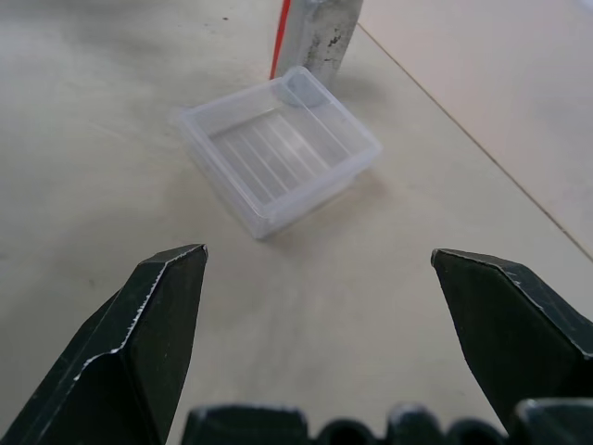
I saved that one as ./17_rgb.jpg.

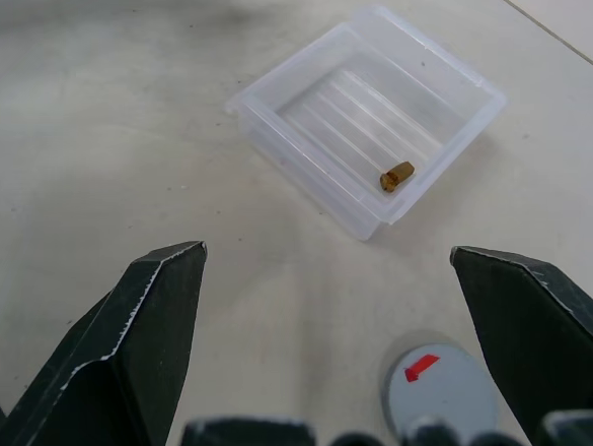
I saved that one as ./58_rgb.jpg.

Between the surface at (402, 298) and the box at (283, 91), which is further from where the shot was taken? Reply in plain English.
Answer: The box at (283, 91), it's more distant.
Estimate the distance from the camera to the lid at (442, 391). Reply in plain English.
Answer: Around 177 mm.
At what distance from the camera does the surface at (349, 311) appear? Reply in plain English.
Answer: 191 mm, roughly.
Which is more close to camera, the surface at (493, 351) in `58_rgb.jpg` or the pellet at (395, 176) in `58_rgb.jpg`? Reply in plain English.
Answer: It looks like the surface at (493, 351) in `58_rgb.jpg` is nearer.
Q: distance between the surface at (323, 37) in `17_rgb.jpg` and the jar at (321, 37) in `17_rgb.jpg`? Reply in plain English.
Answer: Looks like 2 mm.
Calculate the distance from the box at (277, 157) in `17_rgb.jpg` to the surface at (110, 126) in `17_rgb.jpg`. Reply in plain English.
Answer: The distance is about 118 mm.
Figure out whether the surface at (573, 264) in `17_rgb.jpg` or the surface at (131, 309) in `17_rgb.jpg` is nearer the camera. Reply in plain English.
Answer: The surface at (131, 309) in `17_rgb.jpg` is closer to the camera.
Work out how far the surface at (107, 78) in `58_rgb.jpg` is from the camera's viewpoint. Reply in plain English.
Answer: Estimated at 231 mm.
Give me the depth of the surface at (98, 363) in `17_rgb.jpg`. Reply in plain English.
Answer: It's about 56 mm away.
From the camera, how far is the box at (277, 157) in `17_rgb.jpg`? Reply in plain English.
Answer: Depth: 268 mm.
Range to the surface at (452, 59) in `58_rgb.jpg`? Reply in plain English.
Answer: 249 mm, roughly.
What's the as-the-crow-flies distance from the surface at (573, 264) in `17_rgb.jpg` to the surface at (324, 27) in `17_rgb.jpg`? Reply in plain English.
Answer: roughly 259 mm
